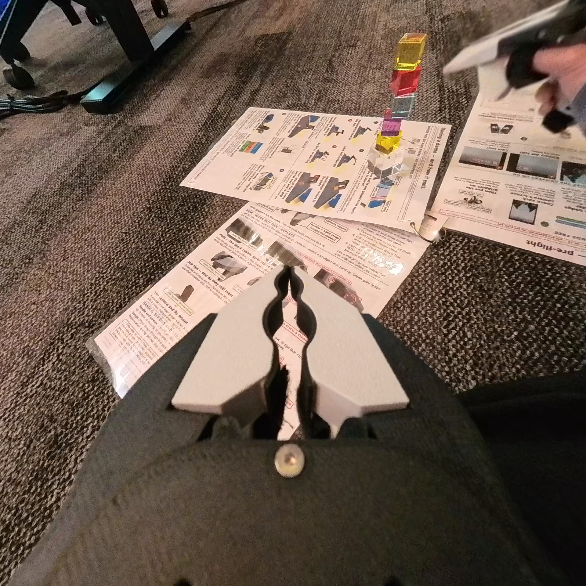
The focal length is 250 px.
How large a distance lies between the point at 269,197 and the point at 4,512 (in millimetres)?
494

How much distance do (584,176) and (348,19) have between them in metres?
0.827

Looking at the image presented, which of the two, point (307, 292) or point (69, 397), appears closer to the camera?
point (307, 292)

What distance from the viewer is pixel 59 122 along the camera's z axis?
0.693m

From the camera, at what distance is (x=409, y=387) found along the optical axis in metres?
0.069

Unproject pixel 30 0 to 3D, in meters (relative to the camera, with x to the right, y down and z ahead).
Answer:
(-0.892, -0.995, 0.835)

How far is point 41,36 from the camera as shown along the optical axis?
1214mm

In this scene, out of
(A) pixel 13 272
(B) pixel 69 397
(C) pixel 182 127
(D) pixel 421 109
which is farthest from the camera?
(C) pixel 182 127

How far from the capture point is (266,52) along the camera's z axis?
0.725m

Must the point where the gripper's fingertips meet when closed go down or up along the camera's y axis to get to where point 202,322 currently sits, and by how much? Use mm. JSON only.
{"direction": "down", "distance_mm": 27}

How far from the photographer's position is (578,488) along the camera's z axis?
0.628 feet

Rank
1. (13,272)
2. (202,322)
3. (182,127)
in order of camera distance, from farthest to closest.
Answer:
(182,127) > (13,272) > (202,322)

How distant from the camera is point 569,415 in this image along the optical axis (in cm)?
21.5

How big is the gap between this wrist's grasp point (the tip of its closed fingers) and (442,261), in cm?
25.6

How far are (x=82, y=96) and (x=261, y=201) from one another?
0.794 meters

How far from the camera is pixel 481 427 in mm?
225

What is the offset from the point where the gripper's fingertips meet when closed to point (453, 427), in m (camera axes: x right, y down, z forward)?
(0.039, 0.048, -0.092)

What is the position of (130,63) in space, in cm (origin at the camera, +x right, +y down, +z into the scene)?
(-49.4, -69.9, 74.9)

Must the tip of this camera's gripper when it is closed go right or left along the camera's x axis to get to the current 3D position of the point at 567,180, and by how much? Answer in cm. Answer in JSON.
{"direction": "right", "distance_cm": 38.8}

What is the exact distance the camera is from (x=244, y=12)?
934 mm

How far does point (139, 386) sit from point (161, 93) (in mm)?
911

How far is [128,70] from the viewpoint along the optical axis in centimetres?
72.4

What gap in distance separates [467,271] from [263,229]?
0.939 feet

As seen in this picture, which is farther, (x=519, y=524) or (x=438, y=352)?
(x=438, y=352)

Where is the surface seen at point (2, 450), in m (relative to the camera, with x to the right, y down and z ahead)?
(-0.333, 0.181, 0.282)

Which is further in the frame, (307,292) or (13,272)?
(13,272)

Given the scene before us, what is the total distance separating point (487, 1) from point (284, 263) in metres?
0.985
